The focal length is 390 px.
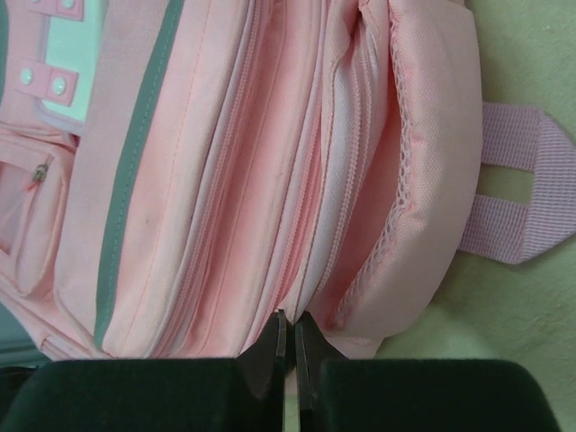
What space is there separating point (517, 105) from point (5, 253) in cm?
35.2

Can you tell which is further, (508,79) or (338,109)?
(508,79)

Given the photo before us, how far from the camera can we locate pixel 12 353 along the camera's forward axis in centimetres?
62.1

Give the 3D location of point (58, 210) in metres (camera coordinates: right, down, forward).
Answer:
(-0.158, -0.004, 0.270)

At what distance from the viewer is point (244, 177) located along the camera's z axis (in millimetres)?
173

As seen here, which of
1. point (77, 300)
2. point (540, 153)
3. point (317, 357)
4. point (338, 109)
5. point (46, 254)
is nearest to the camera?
point (317, 357)

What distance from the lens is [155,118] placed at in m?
0.191

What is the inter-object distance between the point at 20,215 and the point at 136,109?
0.164 metres

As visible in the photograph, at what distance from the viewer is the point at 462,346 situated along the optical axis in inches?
6.55

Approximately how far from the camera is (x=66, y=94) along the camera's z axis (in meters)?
0.275

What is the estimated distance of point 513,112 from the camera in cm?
15.6

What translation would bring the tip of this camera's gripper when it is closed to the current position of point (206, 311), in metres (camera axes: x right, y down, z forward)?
(-0.039, 0.007, 0.036)

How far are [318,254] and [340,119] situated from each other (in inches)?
1.74

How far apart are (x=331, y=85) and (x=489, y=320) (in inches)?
4.54

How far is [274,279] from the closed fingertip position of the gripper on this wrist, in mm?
18

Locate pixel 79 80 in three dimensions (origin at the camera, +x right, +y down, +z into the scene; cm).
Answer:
(-14.2, -9.2, 26.8)

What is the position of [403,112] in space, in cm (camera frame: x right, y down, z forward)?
(3.8, -3.4, 12.7)

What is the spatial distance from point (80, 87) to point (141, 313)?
0.563ft

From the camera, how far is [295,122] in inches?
6.16

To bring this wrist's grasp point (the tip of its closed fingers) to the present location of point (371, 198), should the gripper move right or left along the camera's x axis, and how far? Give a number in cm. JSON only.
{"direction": "right", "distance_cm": 2.8}

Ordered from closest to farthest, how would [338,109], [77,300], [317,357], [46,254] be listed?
1. [317,357]
2. [338,109]
3. [77,300]
4. [46,254]

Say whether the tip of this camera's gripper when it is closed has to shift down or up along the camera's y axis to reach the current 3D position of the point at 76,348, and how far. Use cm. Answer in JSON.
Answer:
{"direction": "down", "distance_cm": 4.2}

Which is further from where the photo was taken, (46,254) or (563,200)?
(46,254)

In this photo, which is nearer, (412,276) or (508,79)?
(412,276)

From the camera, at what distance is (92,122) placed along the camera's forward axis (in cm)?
24.2

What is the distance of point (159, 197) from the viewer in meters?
0.186

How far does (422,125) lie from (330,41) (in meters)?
0.042
